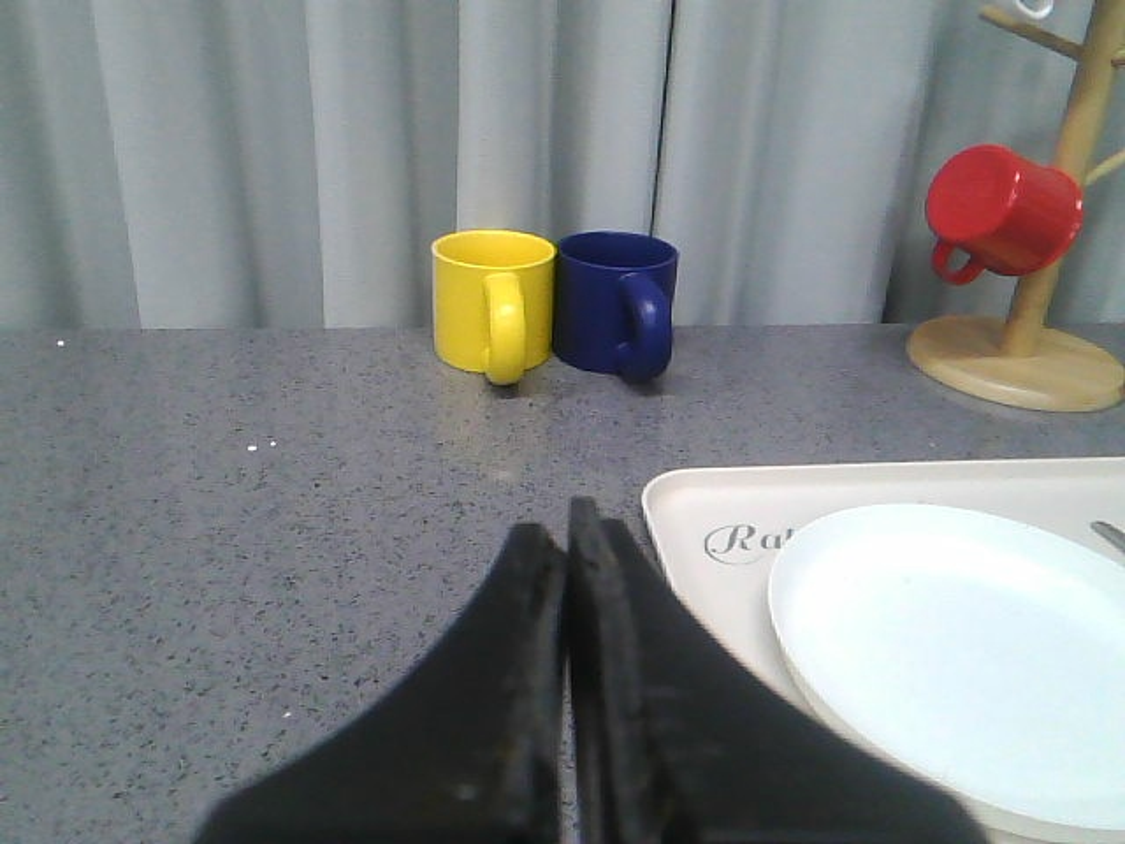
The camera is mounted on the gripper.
To push the red mug at [1006, 210] out of the shot without it ever being centred, should the camera turn right or left? -> left
Sliding the red mug at [1006, 210] straight sideways in the image until it meets the navy mug at [616, 276], which direction would it travel: right or left? -> left
Splitting the image down the middle, would the right piece hold less or more of the round white plate at [951, 637] than the left piece? -> more
If you read the image row by row starting at the bottom edge, which of the red mug at [1006, 210] or the wooden mug tree comes up first? -> the wooden mug tree
If I put my fingers on the left side of the wooden mug tree, from the camera's view, are they between the wooden mug tree and the navy mug at [616, 276]? -> yes
The gripper is over the wooden mug tree and must go to the yellow mug at [494, 273]. Which way across the image should it move, right or left? -> left
